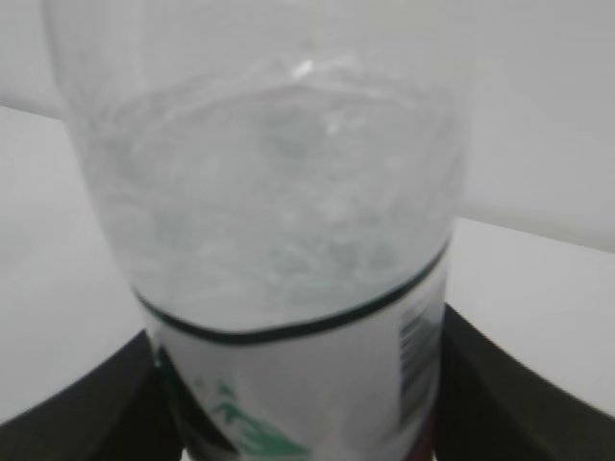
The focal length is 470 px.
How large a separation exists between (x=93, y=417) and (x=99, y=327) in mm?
230

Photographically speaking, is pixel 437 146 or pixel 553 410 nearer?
pixel 553 410

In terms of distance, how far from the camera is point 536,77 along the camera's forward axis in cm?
28.5

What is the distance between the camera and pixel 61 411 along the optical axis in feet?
0.226

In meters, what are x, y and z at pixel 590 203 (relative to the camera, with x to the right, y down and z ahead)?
(0.184, -0.007, 0.312)

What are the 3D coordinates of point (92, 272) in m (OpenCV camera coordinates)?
(-0.145, 0.040, 0.317)

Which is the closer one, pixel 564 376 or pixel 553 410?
pixel 553 410

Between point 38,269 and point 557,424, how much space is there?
0.337 meters

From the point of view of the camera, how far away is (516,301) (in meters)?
0.279

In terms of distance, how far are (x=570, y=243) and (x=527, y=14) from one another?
15.9cm

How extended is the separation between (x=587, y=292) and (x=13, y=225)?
0.405m

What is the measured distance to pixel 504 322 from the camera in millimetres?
266

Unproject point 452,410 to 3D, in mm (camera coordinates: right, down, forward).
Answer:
(26, 37, 88)

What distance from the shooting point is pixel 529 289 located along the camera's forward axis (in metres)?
0.286

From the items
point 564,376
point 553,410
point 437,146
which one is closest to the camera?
point 553,410

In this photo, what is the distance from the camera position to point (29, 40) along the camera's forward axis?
0.475 m

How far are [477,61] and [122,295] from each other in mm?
266

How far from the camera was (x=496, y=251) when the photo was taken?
31.8 centimetres

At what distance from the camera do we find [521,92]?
294mm

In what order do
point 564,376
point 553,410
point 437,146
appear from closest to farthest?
point 553,410 < point 564,376 < point 437,146

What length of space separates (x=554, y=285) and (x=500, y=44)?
0.489 ft

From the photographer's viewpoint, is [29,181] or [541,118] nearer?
[541,118]

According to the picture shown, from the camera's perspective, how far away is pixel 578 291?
0.282 m
